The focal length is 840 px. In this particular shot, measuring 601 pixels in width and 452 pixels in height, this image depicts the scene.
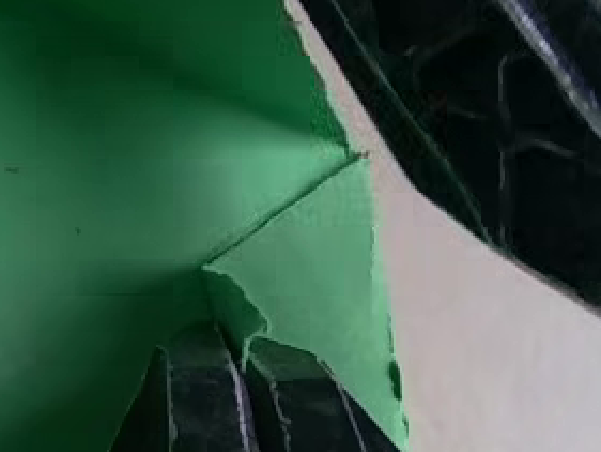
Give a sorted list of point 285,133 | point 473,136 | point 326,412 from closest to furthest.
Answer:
point 326,412, point 473,136, point 285,133

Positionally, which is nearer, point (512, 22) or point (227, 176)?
point (512, 22)

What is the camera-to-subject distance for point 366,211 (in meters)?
0.130

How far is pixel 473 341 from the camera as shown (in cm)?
13.2

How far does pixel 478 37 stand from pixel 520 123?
1.0 centimetres

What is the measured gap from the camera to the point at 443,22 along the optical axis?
0.311 feet

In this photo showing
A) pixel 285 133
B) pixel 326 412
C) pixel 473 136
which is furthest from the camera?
pixel 285 133

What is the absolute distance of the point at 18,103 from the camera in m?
0.112

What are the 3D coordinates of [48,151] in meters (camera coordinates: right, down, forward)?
(-0.034, -0.010, 0.110)

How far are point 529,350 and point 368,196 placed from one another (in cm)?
3.6

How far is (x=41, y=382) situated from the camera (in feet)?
0.306

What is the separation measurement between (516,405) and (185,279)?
5.5 cm

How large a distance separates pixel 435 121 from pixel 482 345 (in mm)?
44

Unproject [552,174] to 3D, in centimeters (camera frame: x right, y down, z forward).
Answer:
(2.7, -0.5, 9.6)

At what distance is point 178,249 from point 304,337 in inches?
0.79

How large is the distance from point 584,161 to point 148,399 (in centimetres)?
5.2

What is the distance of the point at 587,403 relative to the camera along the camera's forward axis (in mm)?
139

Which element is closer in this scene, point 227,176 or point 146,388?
point 146,388

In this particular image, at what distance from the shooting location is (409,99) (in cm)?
10.4

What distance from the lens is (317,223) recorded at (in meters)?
0.123

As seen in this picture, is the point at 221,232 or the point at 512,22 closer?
the point at 512,22

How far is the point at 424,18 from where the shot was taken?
96mm

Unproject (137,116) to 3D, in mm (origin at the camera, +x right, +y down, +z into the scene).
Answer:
(-23, -16, 119)
